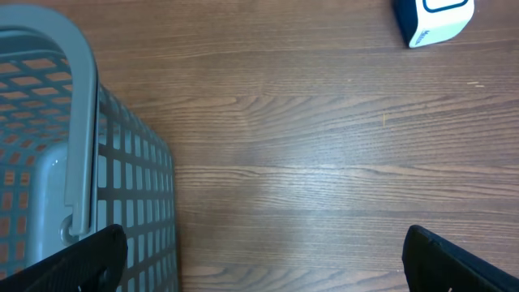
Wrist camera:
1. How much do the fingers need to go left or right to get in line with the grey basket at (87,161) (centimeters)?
11.0 centimeters left
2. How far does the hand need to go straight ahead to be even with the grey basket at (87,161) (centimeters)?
7.4 centimeters
